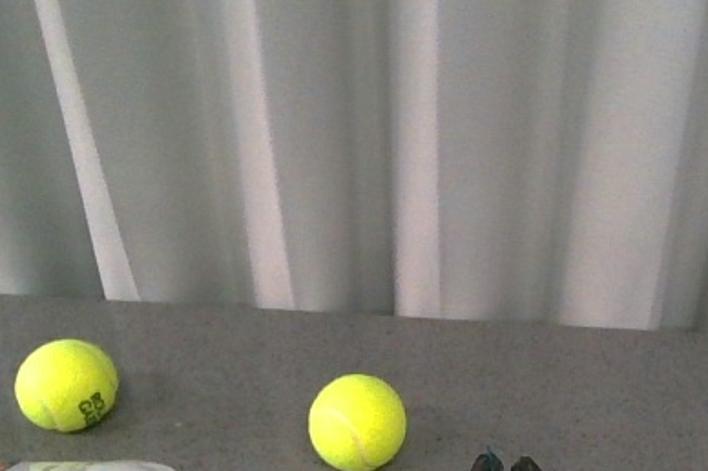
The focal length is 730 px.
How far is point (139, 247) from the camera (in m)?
0.690
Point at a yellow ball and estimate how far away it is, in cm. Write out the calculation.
Pixel: (358, 422)
Edge pixels: (323, 458), (393, 388)
Apparent size = sqrt((393 - 323)^2 + (458 - 388)^2) = 99 px
Real size ≈ 6.7 cm
Distance from the camera = focal length * real size / apparent size = 730 * 6.7 / 99 = 49.4 cm
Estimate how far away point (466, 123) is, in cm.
60.8
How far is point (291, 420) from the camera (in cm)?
56.6
